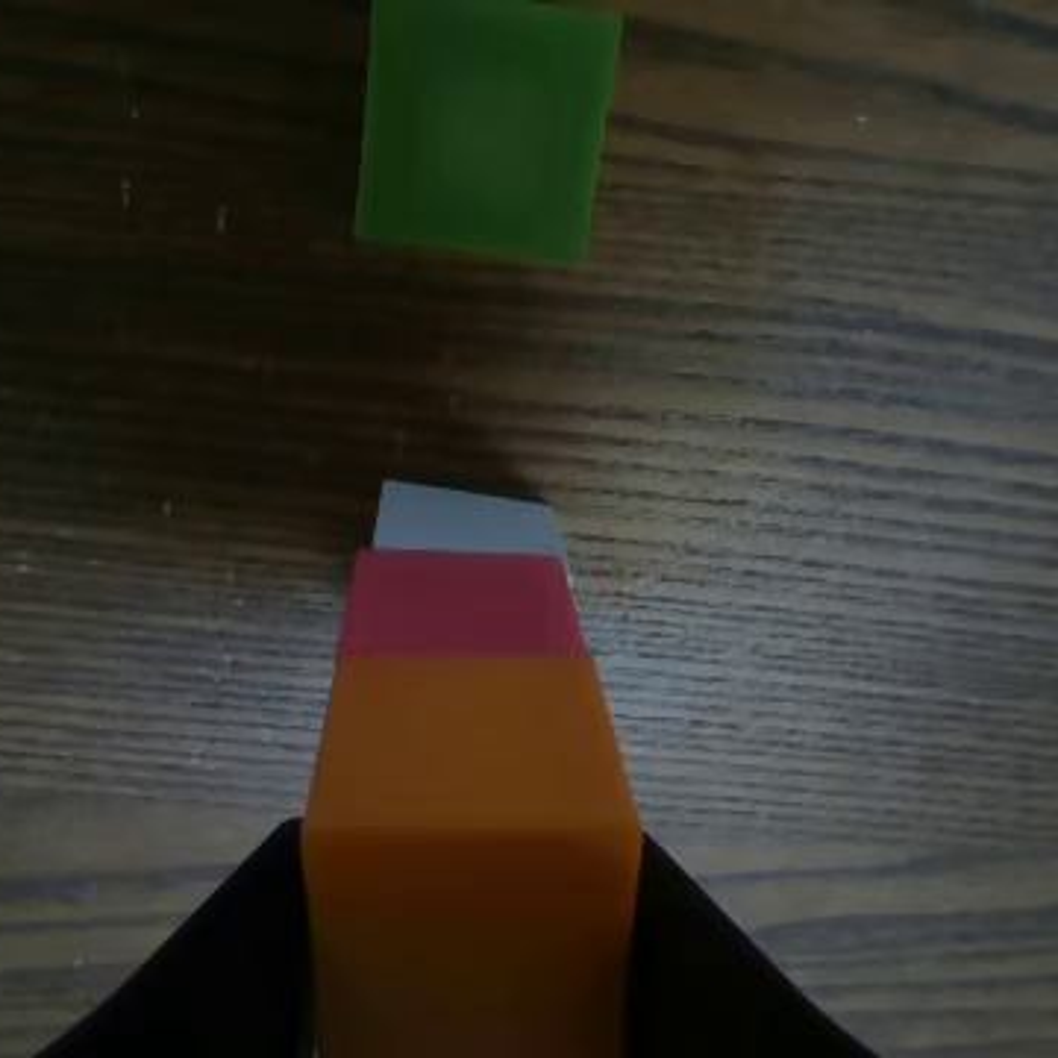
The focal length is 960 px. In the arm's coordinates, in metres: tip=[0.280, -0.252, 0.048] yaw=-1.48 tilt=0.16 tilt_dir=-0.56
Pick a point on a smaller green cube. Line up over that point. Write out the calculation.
Smaller green cube: at (489, 69)
Where the gripper would land: (454, 883)
Error right in the image ≈ 0.006 m
Error up in the image ≈ 0.078 m
Image right, in the arm's axes = (cos(yaw), sin(yaw)) = (cos(-1.48), sin(-1.48)) = (0.091, -0.996)
Image up, in the arm's axes = (-sin(yaw), cos(yaw)) = (0.996, 0.091)
Move = error right × image right + error up × image up = 0.006 × (0.091, -0.996) + 0.078 × (0.996, 0.091) = (0.078, 0.001) m
Goal = tip + move = (0.280, -0.252) + (0.078, 0.001) = (0.358, -0.251) m
Length of the move = √(0.078² + 0.001²) = 0.078 m
Lined up before moving (within 0.02 m)? 0.078 ≥ 0.02, so no
